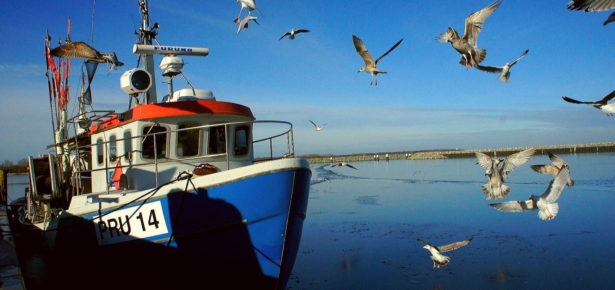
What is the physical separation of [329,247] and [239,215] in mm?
5434

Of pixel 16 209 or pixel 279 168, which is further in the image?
pixel 16 209

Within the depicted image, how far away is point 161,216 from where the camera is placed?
6.57 metres

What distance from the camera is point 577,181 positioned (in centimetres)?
2469

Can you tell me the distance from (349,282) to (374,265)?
4.25ft

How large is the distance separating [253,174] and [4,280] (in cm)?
329

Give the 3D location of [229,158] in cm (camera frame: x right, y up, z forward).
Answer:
(-141, -25, 823)

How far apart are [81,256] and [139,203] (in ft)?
5.44

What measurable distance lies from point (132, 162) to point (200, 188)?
2.02m

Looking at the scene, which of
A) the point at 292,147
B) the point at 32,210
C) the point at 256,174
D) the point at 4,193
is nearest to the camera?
the point at 256,174

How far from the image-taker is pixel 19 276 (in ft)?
18.4

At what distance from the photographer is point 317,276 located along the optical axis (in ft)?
29.2

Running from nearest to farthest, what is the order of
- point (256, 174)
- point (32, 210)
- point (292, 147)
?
point (256, 174) → point (292, 147) → point (32, 210)

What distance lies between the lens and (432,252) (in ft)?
27.9

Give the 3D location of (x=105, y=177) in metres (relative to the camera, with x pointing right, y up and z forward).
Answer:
(-3.90, -0.62, 8.75)

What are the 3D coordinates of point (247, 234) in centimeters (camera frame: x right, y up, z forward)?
(-86, -129, 651)

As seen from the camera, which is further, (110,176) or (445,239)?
(445,239)

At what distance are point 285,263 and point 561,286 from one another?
15.9 ft

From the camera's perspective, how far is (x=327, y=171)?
51.8 metres

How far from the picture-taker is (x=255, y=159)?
9.77 meters

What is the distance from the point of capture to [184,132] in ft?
26.0

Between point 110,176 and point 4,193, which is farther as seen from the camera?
point 4,193

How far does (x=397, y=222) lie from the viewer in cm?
1467
